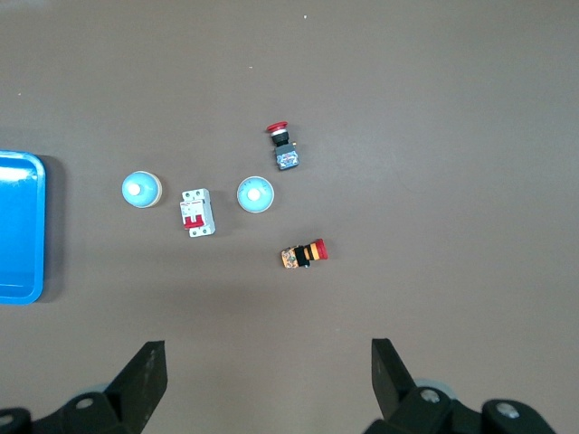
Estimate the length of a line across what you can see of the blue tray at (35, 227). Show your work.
Real span: about 26.2 cm
Edge pixels: (23, 152), (23, 305)
Apparent span = 305 - 152 = 153 px
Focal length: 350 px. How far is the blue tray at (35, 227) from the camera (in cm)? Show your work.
Distance from the camera = focal length * real span / apparent span = 350 * 26.2 / 153 = 59.9 cm
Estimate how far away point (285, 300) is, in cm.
63.9
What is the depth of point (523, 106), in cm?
61.9
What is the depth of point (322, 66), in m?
0.610
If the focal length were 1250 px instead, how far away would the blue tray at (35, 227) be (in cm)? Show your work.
Distance from the camera = focal length * real span / apparent span = 1250 * 26.2 / 153 = 214.1 cm
